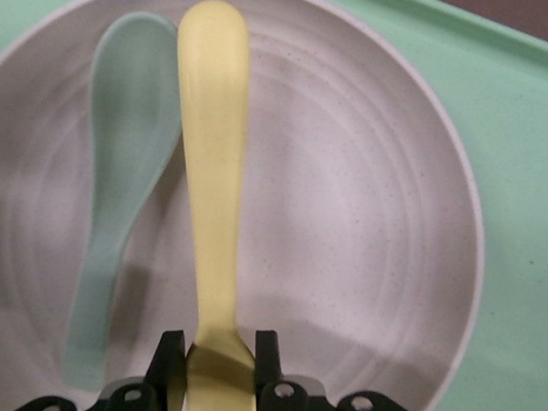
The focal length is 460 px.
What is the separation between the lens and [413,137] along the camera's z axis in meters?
0.18

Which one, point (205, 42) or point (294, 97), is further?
point (294, 97)

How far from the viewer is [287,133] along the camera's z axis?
0.591ft

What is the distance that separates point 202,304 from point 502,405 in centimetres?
14.1

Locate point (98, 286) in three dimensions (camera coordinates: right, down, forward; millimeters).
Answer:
(-71, 33, 181)

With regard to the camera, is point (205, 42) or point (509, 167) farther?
point (509, 167)

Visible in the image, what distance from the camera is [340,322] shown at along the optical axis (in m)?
0.19

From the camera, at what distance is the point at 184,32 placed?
0.386ft

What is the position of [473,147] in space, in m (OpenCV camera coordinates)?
(0.079, -0.023, 0.183)

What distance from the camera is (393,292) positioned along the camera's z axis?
19.0 cm

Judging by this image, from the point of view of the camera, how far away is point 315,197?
0.18 metres

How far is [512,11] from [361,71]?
0.06 meters

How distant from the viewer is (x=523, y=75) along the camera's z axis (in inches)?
7.10

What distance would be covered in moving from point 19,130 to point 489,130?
0.18 meters

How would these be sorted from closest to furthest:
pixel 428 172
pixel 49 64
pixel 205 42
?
1. pixel 205 42
2. pixel 49 64
3. pixel 428 172

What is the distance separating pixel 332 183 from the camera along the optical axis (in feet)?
0.60

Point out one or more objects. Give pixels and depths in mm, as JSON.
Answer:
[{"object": "fork", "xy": [213, 177], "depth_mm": 129}, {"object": "plate", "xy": [365, 212], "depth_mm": 185}, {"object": "spoon", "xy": [124, 141], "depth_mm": 171}]

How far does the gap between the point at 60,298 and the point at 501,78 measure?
7.80 inches
